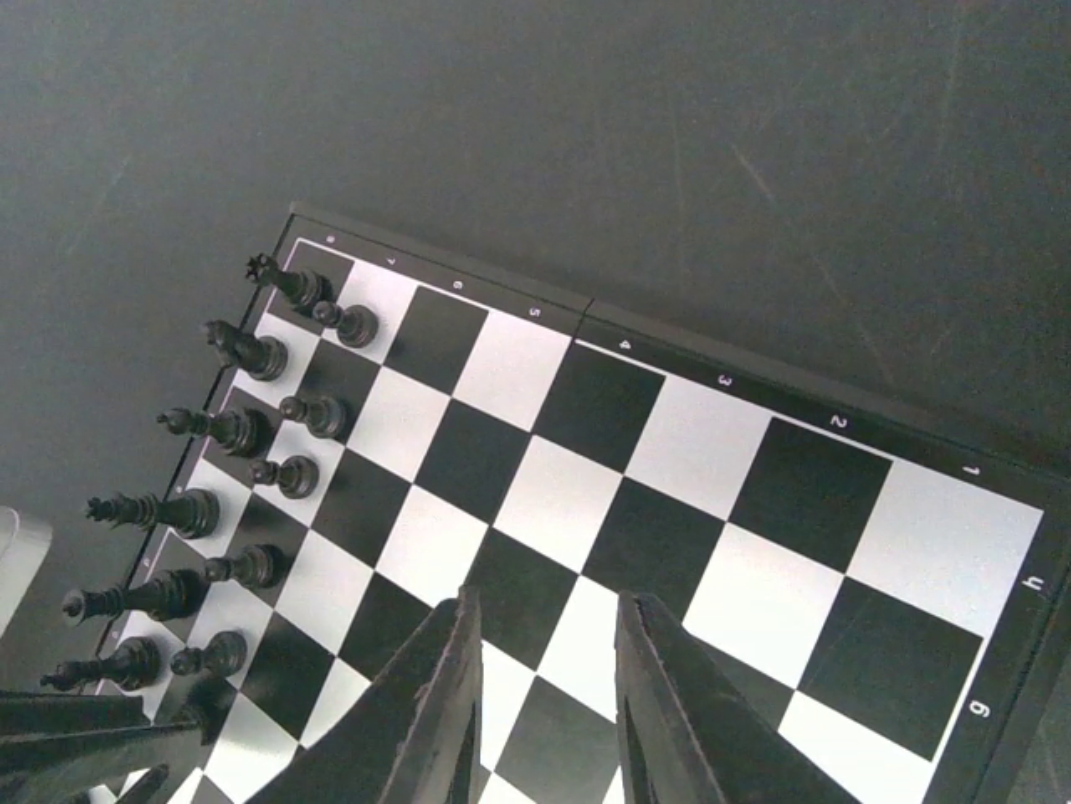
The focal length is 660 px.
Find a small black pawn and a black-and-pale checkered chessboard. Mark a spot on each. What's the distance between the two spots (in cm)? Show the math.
Small black pawn: at (355, 322), depth ~ 22.9 cm
Black-and-pale checkered chessboard: at (544, 456), depth ~ 20.1 cm
Difference across the image ~ 7.9 cm
Depth difference = 22.9 - 20.1 = 2.8 cm
Straight-line distance = sqrt(difference across the image**2 + depth difference**2) = sqrt(7.9**2 + 2.8**2) = 8.4 cm
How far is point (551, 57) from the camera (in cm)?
24.8
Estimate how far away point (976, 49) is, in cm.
19.1
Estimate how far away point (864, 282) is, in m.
0.190
